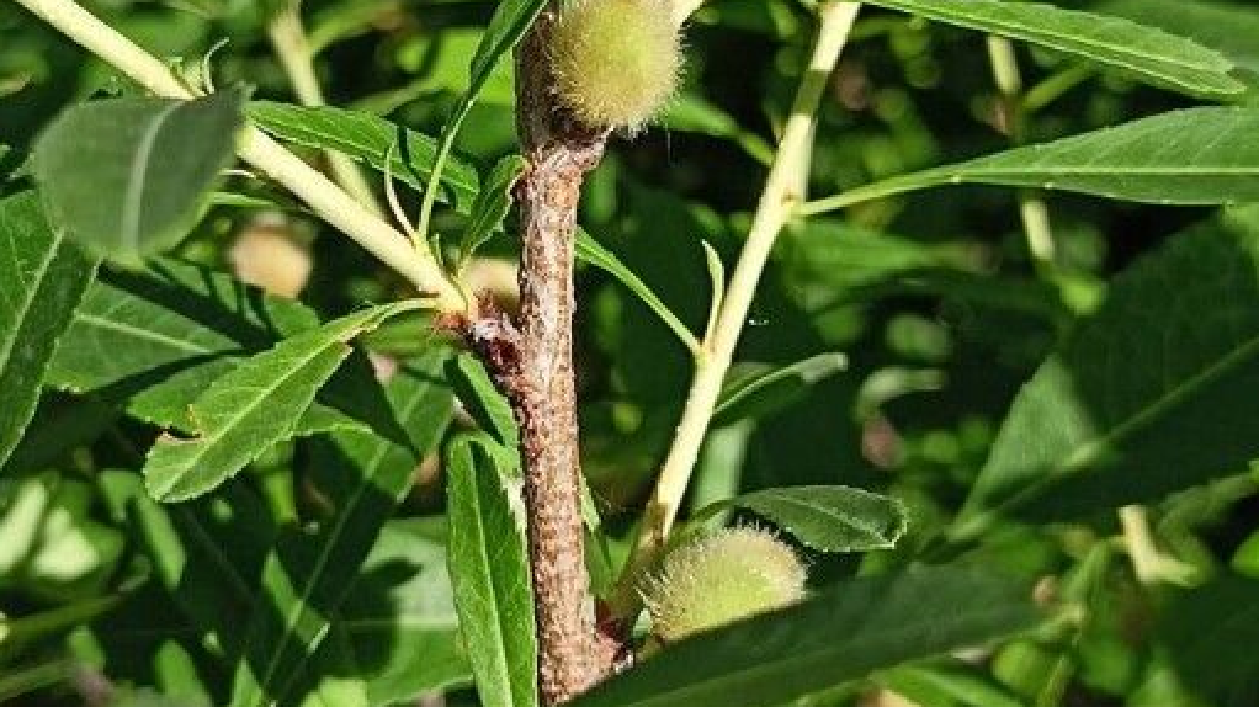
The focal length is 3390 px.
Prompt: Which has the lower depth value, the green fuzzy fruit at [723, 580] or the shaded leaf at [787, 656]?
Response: The shaded leaf.

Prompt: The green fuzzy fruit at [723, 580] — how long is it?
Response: About 1.4 centimetres.

